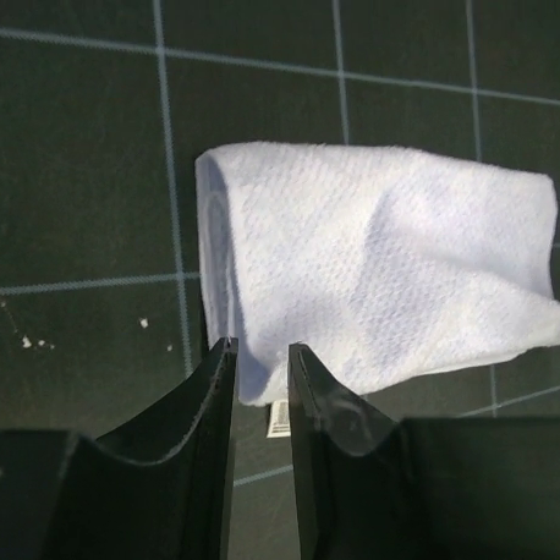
Question: Tell me if the white towel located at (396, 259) is further right than the fingers.
[A] No
[B] Yes
Answer: B

Question: how far is the small tag away from the gripper tips
[A] 33.5in
[B] 9.0in
[C] 4.7in
[D] 17.4in
Answer: C

